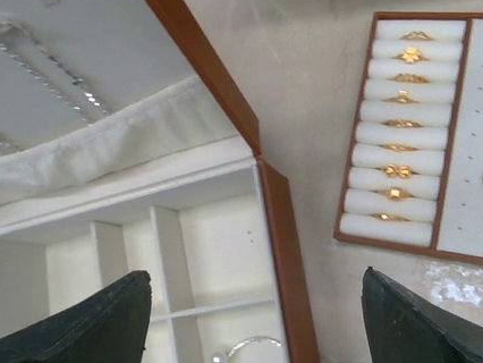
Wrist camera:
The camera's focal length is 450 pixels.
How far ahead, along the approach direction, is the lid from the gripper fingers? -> 4.8 inches
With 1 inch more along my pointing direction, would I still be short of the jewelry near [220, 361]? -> yes
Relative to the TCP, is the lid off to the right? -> no
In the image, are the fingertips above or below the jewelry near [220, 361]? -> above
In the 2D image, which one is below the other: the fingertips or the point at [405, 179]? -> the fingertips
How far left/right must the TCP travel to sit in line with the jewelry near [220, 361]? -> left by 1.0 inches
